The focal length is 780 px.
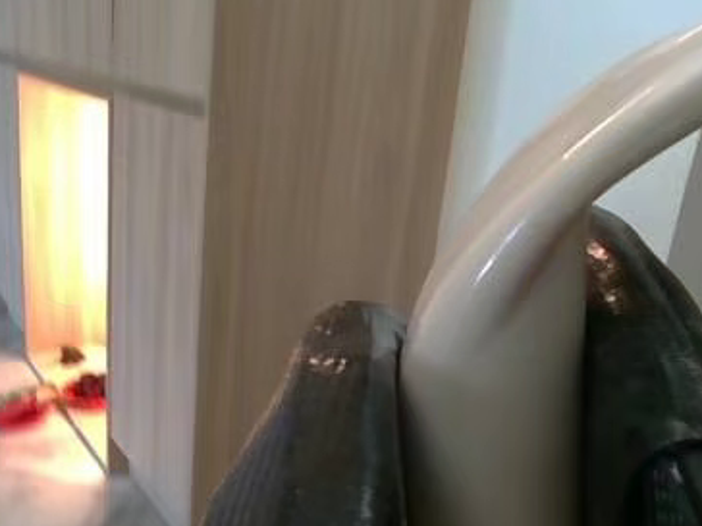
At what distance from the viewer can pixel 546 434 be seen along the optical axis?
72 mm

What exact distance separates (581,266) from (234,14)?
1.057 metres

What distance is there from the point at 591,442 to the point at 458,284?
0.74 inches

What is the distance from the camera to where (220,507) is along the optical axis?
0.067 meters

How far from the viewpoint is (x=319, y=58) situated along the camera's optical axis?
114.4 centimetres

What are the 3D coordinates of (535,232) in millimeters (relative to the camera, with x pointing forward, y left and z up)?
(66, -16, 3)

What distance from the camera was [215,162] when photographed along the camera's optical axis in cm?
110.2

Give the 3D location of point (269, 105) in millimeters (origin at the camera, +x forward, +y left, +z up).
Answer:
(1123, 116, 224)

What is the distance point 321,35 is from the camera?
44.74 inches

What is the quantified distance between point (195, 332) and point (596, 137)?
3.738ft

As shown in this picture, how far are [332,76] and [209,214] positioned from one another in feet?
0.904

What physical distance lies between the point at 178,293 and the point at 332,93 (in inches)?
15.28

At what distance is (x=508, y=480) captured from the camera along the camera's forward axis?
0.073m

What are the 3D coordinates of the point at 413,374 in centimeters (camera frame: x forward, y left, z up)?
(7.4, -0.6, -1.1)

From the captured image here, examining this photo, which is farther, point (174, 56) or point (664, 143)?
point (174, 56)

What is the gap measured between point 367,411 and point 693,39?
0.140 feet

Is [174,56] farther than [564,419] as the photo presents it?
Yes

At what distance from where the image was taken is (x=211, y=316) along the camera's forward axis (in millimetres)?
1163

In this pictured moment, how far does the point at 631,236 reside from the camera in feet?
0.273

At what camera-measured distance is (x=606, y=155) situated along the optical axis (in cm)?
6.4
